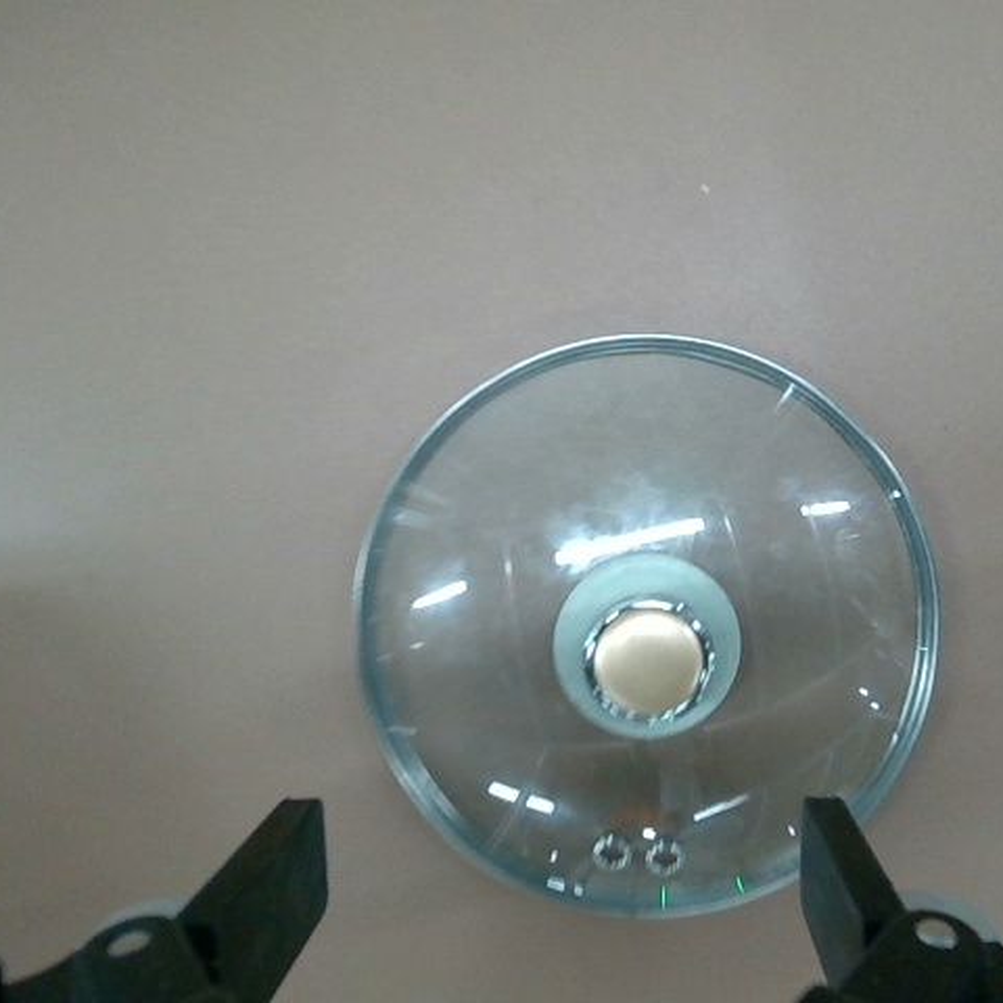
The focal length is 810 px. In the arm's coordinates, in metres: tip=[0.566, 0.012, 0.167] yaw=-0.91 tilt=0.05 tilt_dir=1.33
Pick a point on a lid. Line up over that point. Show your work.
Lid: at (648, 607)
Spot straight below the gripper: (597, 671)
Offset right in the picture ≈ 0.018 m
Offset up in the picture ≈ 0.021 m
Picture right, in the arm's axes = (cos(yaw), sin(yaw)) = (cos(-0.91), sin(-0.91)) = (0.614, -0.790)
Picture up, in the arm's axes = (-sin(yaw), cos(yaw)) = (0.790, 0.614)
Move = offset right × picture right + offset up × picture up = 0.018 × (0.614, -0.790) + 0.021 × (0.790, 0.614) = (0.028, -0.001) m
Goal = tip + move = (0.566, 0.012) + (0.028, -0.001) = (0.594, 0.011) m
Distance to move = √(0.028² + (-0.001)²) = 0.028 m
Lined up already (within 0.02 m)? 0.028 ≥ 0.02, so no
